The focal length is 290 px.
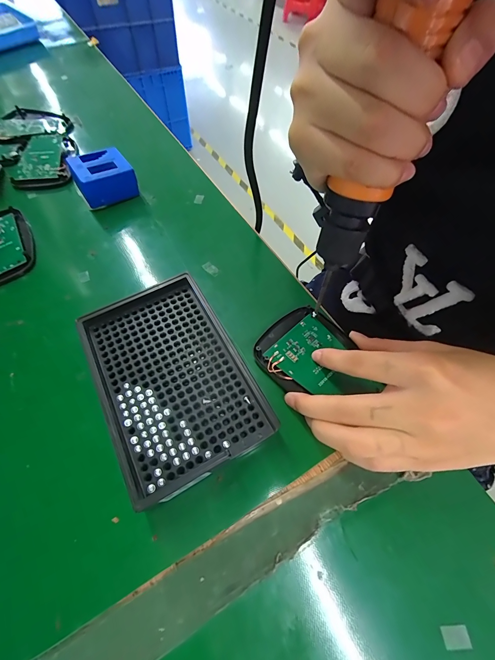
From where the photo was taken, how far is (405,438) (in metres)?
0.154

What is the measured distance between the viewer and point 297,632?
14.5 cm

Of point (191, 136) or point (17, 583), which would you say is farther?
point (191, 136)

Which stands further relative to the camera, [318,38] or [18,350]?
[18,350]

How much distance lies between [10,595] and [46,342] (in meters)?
0.154

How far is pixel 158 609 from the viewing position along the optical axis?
0.497ft

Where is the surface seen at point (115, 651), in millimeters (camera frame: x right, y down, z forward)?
(-64, 157, 144)

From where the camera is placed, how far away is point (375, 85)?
111 millimetres

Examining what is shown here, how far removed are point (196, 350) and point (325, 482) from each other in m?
0.119

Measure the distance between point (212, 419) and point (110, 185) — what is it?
0.829 feet

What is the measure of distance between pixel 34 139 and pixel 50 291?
0.778 feet

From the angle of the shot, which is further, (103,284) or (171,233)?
(171,233)

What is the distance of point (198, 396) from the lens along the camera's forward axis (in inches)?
7.54

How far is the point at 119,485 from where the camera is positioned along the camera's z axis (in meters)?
0.182

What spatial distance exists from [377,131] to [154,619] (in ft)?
0.822

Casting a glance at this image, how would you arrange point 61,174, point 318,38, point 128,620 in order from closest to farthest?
point 318,38 < point 128,620 < point 61,174

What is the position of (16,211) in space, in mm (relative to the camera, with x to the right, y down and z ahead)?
(-238, -121, 303)

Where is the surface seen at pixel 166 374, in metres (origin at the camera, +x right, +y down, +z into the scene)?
(-0.055, 0.030, 0.200)

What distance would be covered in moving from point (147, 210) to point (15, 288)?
0.461 ft

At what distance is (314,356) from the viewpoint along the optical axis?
0.208 meters

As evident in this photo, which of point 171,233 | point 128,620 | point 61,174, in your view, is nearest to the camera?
point 128,620

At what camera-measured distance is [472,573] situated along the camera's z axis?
15.5 cm

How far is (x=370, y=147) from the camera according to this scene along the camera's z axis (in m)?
0.127
